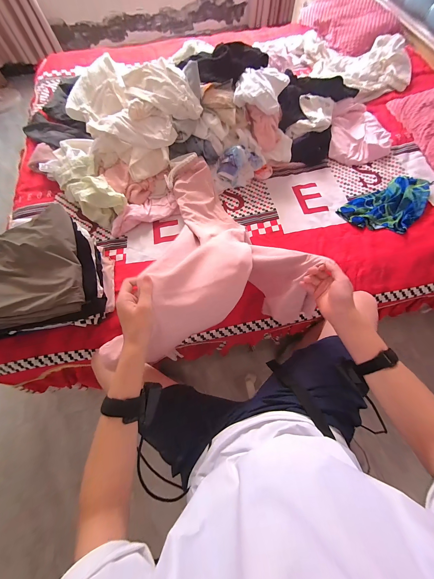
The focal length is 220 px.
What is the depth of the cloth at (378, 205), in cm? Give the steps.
Edges: (348, 222), (429, 183)
Real span: about 34.7 cm
Span in the image = sqrt((429 - 348)^2 + (222 - 183)^2) = 90 px
Depth = focal length * real span / span in the image = 220 * 34.7 / 90 = 84.8 cm
